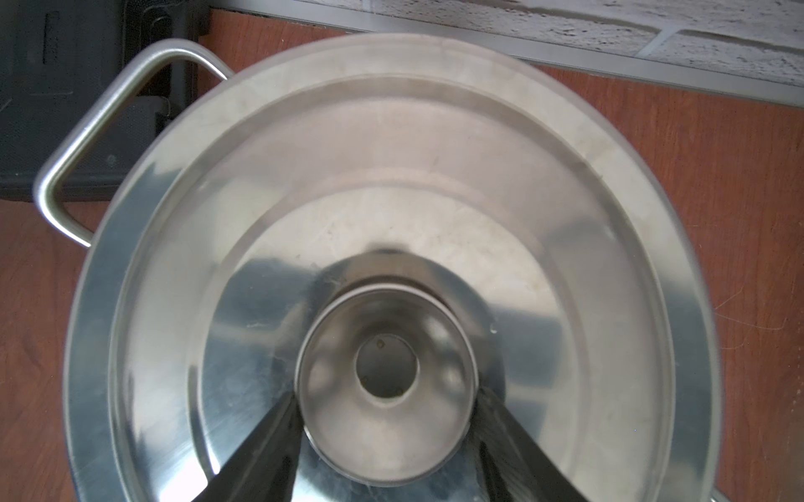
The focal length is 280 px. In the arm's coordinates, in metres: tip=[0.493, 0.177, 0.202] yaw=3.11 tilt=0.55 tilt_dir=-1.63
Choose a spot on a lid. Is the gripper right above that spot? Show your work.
Lid: at (400, 159)
Going straight down, the gripper lands at: (393, 399)
Error right in the picture ≈ 0.001 m
Error up in the picture ≈ 0.081 m
Picture right, in the arm's axes = (cos(yaw), sin(yaw)) = (cos(3.11), sin(3.11)) = (-1.000, 0.032)
Picture up, in the arm's axes = (-sin(yaw), cos(yaw)) = (-0.032, -1.000)
Move = error right · picture right + error up · picture up = 0.001 · (-1.000, 0.032) + 0.081 · (-0.032, -1.000) = (-0.004, -0.081) m
Target = tip + move = (0.493, 0.177) + (-0.004, -0.081) = (0.489, 0.096) m
Distance to move = √((-0.004)² + (-0.081)²) = 0.081 m
Lined up (within 0.02 m)? 0.081 ≥ 0.02, so no
